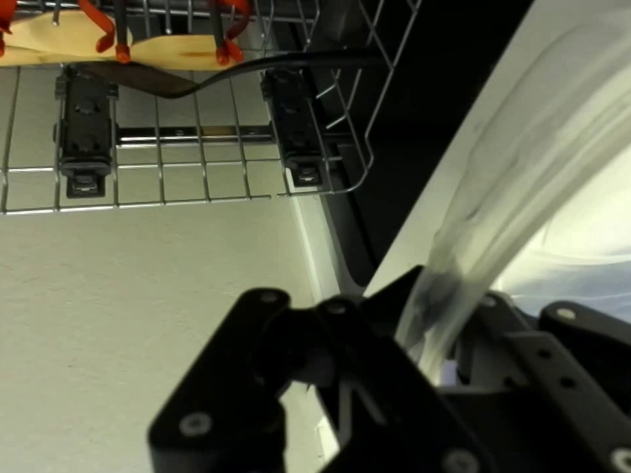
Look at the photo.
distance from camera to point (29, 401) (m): 0.480
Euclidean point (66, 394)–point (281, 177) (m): 0.310
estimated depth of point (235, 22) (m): 0.475
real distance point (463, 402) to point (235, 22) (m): 0.471
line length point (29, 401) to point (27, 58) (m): 0.336
